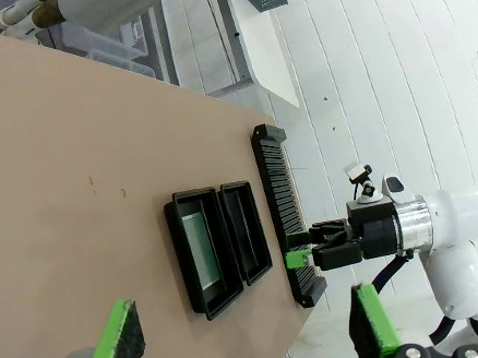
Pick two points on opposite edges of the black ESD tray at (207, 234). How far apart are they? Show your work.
True size ~ 18.9 cm
Edges: (187, 192), (222, 309)
Apparent size = sqrt((222 - 187)**2 + (309 - 192)**2) = 122 px
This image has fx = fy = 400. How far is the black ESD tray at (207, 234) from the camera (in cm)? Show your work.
Distance from the camera = focal length * true size / apparent size = 400 * 18.9 / 122 = 62.0 cm
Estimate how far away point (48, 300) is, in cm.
33.1
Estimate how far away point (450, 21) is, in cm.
180.1
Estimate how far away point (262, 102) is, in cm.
221.5
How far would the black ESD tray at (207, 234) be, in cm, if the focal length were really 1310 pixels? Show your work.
Distance from the camera = focal length * true size / apparent size = 1310 * 18.9 / 122 = 202.9 cm
